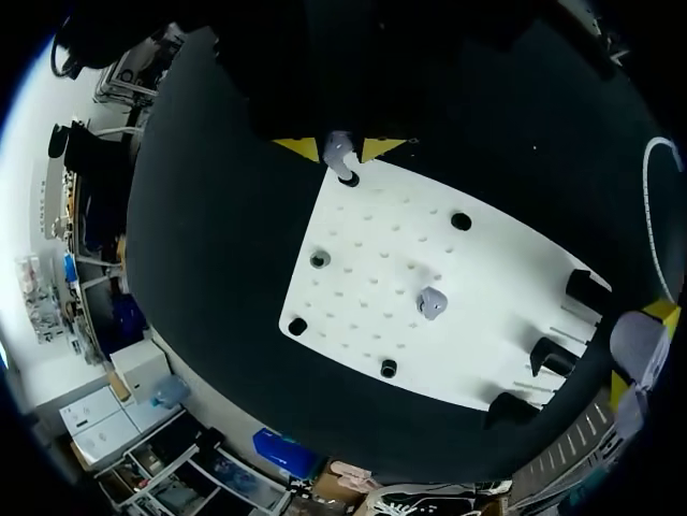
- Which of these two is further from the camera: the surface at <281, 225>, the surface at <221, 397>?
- Between the surface at <281, 225> and the surface at <221, 397>, the one lying at greater depth is the surface at <221, 397>.
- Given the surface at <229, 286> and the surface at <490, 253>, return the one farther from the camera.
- In this photo, of the surface at <229, 286> and the surface at <490, 253>, the more distant one is the surface at <229, 286>.
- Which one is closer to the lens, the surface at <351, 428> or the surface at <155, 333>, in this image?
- Between the surface at <351, 428> and the surface at <155, 333>, the one that comes first in depth is the surface at <351, 428>.
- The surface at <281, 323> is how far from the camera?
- The range from the camera to the surface at <281, 323> is 186 millimeters.
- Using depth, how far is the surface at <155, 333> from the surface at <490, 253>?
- The distance from the surface at <155, 333> to the surface at <490, 253> is 2724 millimeters.
